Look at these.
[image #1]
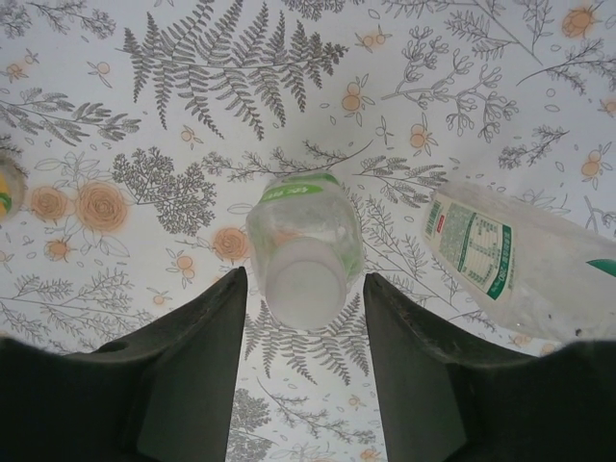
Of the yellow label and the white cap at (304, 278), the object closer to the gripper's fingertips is the white cap.
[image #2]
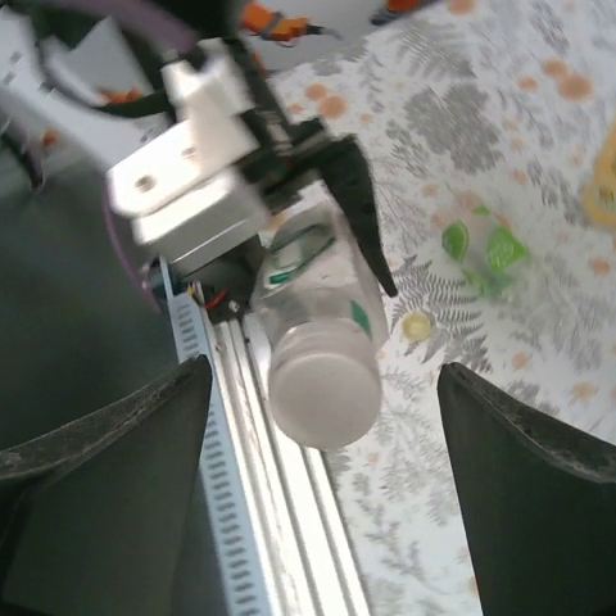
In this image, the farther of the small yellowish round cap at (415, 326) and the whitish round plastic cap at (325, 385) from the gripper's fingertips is the small yellowish round cap.
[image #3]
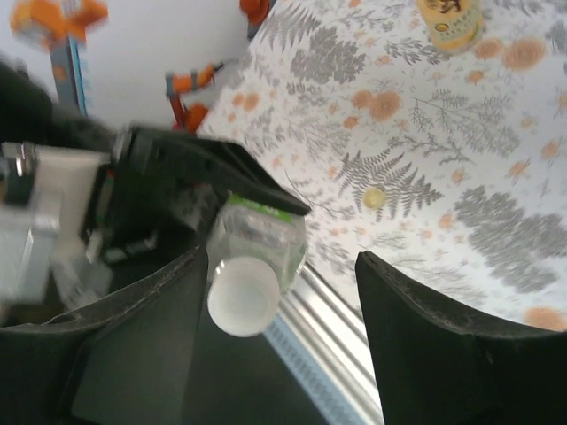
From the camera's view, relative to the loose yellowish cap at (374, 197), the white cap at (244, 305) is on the left.
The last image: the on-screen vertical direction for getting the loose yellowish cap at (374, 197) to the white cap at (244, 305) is down
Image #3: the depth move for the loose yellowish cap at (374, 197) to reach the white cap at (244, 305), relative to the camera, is closer
